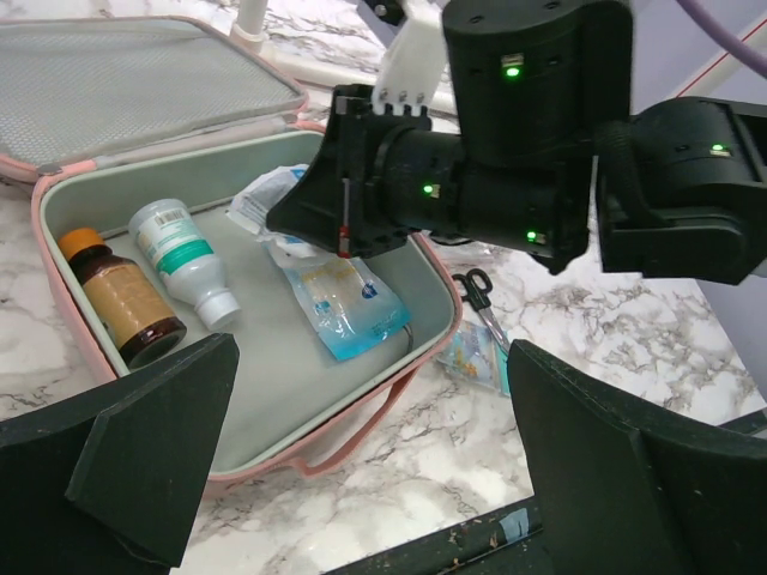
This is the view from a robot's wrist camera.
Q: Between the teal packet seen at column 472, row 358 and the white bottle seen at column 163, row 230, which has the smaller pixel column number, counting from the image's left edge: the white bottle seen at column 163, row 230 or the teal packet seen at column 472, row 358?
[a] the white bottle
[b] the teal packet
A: a
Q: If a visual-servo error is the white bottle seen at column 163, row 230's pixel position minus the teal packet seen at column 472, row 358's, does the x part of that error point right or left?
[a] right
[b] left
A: b
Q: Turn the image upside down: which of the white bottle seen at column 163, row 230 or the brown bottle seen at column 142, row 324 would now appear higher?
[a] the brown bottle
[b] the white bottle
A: a
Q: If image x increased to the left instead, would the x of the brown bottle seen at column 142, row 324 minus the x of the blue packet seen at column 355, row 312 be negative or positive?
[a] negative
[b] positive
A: b
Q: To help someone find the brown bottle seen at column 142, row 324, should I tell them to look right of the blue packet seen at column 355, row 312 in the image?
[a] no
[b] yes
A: a
